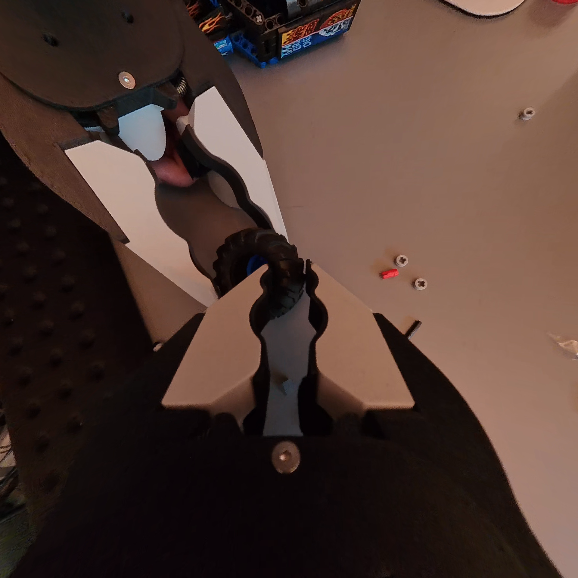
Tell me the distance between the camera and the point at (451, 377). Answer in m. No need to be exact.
0.15
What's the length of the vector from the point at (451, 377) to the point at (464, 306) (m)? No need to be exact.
0.05
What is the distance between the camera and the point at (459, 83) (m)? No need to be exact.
0.19
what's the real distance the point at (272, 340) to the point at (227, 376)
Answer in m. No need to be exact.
0.10
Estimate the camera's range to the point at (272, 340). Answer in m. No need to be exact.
0.17
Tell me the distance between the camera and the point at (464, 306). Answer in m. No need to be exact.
0.16
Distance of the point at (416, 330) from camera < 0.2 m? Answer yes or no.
Yes.
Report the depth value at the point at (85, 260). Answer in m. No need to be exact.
0.17
